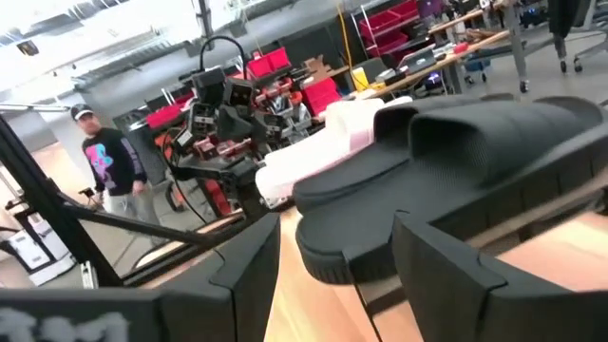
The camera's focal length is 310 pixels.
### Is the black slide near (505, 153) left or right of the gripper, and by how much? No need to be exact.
101 millimetres to the right

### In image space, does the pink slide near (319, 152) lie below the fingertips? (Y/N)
N

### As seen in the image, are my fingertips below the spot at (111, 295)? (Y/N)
N

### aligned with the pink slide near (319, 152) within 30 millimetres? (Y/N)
N

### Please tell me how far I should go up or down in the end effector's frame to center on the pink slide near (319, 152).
58 millimetres down

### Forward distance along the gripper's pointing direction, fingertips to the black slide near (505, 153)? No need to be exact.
About 67 millimetres

